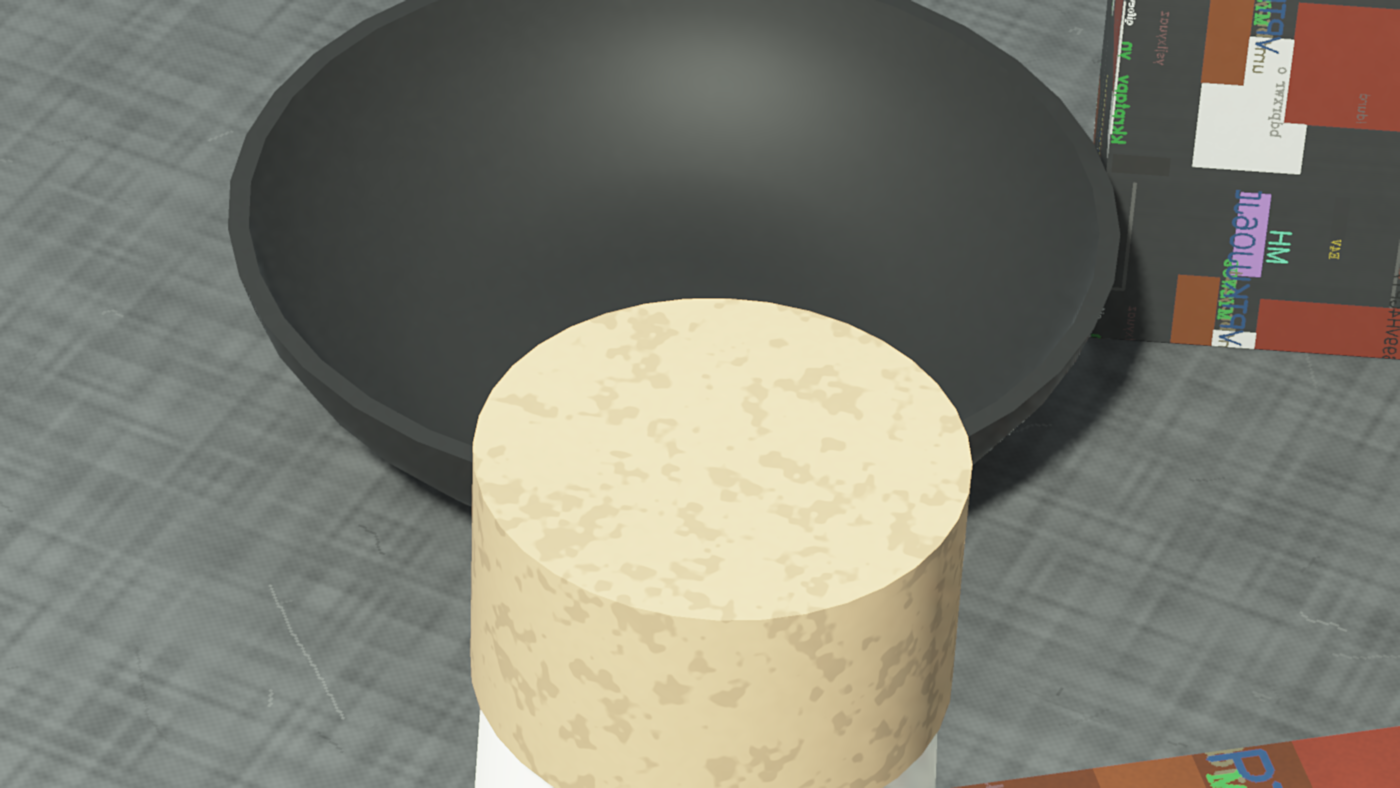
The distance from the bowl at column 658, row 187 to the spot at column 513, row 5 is 0.036 m.
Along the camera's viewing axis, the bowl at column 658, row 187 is 0.833 m out.
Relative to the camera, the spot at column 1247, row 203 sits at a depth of 0.799 m.
